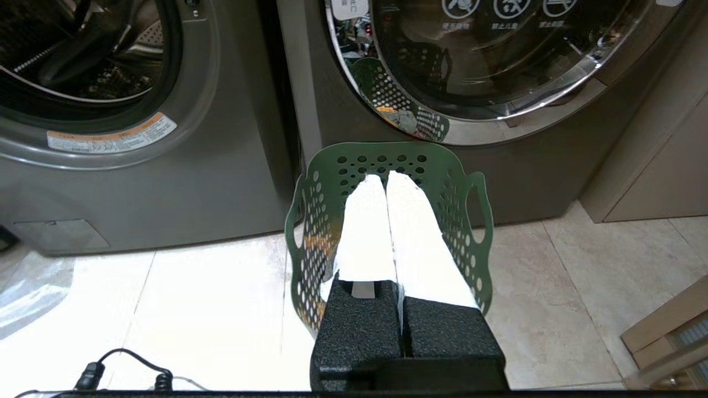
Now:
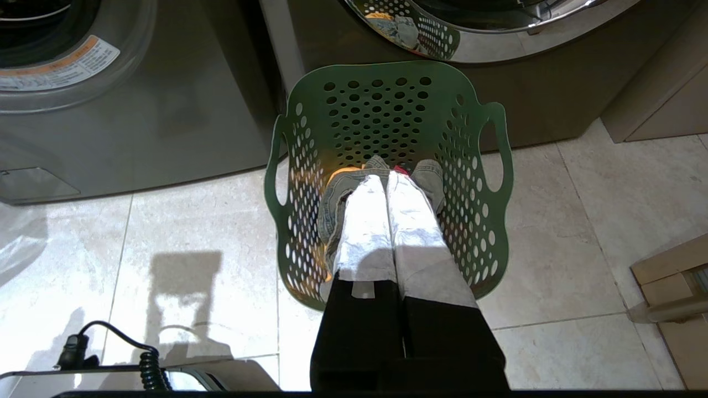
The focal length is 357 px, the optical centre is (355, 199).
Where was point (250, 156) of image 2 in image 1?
[266, 222]
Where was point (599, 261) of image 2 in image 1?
[590, 329]
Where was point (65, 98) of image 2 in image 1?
[124, 160]
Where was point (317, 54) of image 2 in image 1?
[334, 134]
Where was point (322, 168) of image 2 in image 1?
[331, 232]
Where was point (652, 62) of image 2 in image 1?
[613, 153]
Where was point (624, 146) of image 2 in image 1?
[603, 226]
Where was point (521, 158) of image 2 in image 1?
[511, 234]
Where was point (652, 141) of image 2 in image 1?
[628, 222]
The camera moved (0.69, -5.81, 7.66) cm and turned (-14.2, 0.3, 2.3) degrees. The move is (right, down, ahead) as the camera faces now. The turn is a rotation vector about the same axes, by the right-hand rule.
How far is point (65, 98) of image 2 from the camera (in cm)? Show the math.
In image 1: (124, 160)
Lens distortion: small
Without the rotation = (124, 160) rotated by (14.2, -0.3, -2.3) degrees = (105, 76)
Parallax in x = 105 - 65 = 40 px
Pixels from centre = 105 - 355 = -250 px
Depth = (focal length × move right - pixels from centre × move ahead) / parallax = (357 × 0.69 - (-250) × 7.66) / 40 = (246.33 - (-1915)) / 40 = 2161.33 / 40 = 54.0 cm
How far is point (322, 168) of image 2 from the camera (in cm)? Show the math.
In image 1: (331, 232)
Lens distortion: small
Without the rotation = (331, 232) rotated by (14.2, -0.3, -2.3) degrees = (328, 144)
Parallax in y = 144 - 168 = -24 px
Pixels from centre = 144 - 199 = -55 px
Depth = (focal length × move down - pixels from centre × move ahead) / parallax = (357 × (-5.81) - (-55) × 7.66) / (-24) = (-2074.17 - (-421.3)) / (-24) = -1652.87 / (-24) = 68.9 cm
